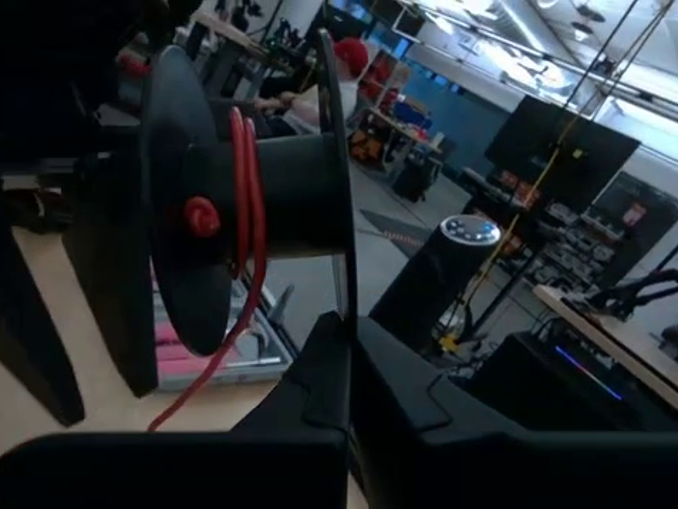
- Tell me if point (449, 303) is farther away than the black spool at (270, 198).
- yes
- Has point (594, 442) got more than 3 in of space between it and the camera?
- no
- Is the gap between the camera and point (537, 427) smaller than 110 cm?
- no
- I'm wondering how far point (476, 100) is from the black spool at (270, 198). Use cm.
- 532.0 cm
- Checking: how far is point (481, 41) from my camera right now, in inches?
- 193.9 in
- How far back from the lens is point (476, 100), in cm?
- 496.8 cm
